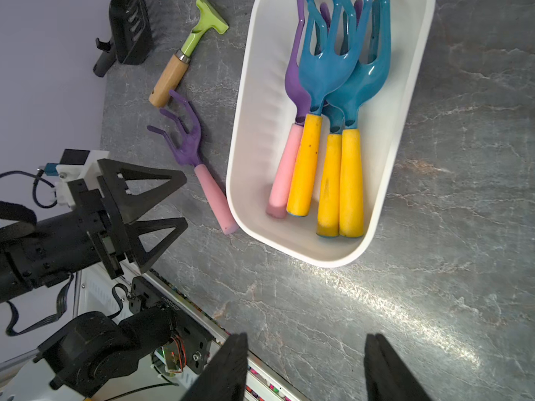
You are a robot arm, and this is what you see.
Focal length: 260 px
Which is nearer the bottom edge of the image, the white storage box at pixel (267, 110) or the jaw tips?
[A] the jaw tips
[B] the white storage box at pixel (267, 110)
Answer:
A
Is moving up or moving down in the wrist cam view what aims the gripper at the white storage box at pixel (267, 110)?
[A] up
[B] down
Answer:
A
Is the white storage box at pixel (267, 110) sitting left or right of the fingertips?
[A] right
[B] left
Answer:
B
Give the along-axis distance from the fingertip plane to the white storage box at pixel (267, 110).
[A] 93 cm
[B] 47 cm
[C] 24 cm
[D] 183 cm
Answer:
C
